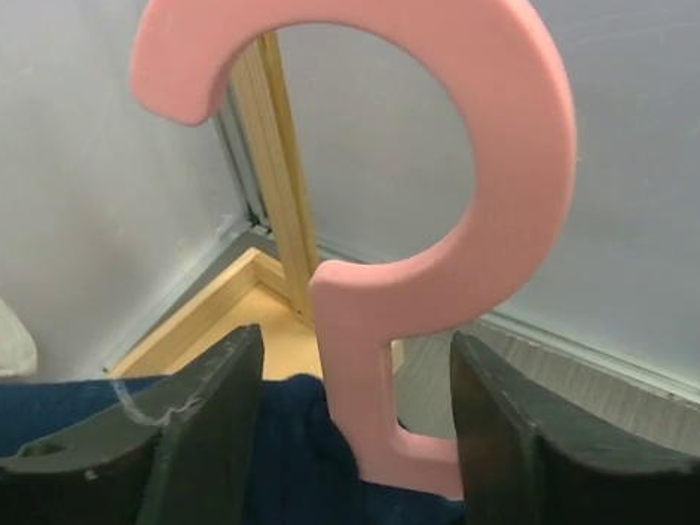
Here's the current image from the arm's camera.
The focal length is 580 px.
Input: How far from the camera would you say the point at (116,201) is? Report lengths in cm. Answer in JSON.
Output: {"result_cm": 67.4}
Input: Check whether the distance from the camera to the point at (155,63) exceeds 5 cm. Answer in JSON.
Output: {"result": true}
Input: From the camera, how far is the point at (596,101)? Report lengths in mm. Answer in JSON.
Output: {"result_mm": 496}
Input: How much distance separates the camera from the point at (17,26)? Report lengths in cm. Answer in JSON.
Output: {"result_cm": 51.6}
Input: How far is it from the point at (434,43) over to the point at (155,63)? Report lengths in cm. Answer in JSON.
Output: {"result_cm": 4.9}
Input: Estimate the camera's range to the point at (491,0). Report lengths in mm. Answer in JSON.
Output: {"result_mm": 78}
